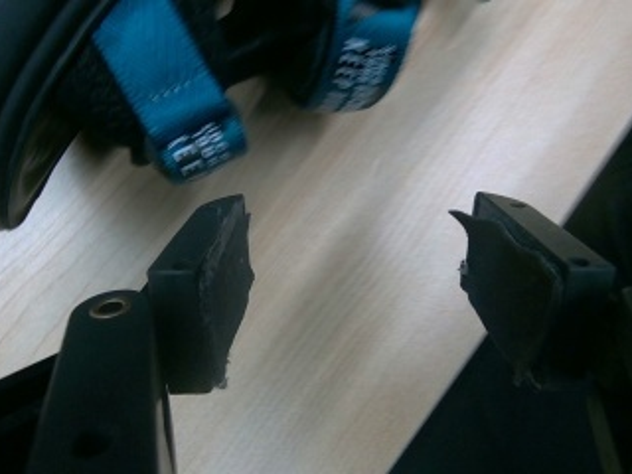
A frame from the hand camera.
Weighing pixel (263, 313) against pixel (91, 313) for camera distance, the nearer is pixel (91, 313).
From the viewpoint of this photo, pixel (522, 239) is 8.4 centimeters away.
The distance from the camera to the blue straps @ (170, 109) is 9.6 centimeters.
